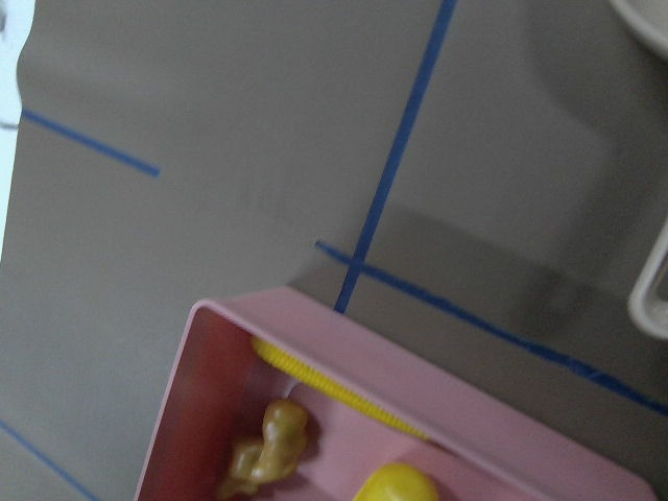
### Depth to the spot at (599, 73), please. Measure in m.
0.294 meters.

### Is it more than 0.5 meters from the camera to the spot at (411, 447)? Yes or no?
No.

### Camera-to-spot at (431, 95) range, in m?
0.336 meters.

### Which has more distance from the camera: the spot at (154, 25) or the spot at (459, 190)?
The spot at (154, 25).

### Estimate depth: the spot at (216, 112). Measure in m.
0.410 meters.

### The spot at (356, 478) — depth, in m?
0.405 meters.

